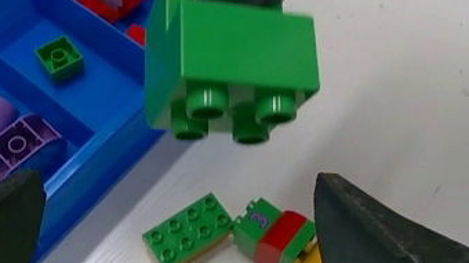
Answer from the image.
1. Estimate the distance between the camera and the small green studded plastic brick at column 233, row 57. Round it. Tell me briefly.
About 0.12 m.
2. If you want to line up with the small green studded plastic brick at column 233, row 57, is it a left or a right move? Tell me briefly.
Right!
